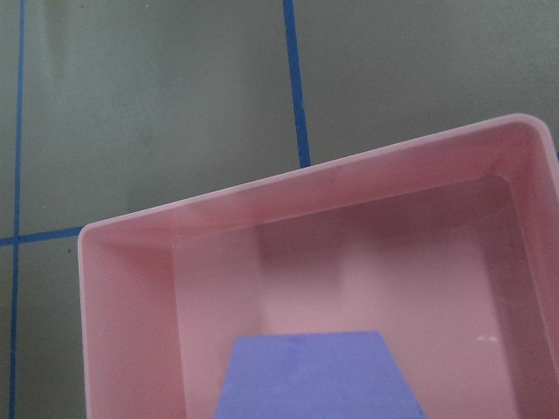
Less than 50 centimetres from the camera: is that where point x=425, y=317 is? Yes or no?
Yes
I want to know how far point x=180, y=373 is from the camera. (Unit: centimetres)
I'd estimate 37.9 centimetres.
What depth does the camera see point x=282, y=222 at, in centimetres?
Approximately 35.7 centimetres.
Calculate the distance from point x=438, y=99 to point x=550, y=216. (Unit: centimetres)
About 14.0 centimetres, straight-line.
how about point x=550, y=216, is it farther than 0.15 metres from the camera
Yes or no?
Yes
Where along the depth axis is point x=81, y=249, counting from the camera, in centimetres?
Maybe 31.9 centimetres.
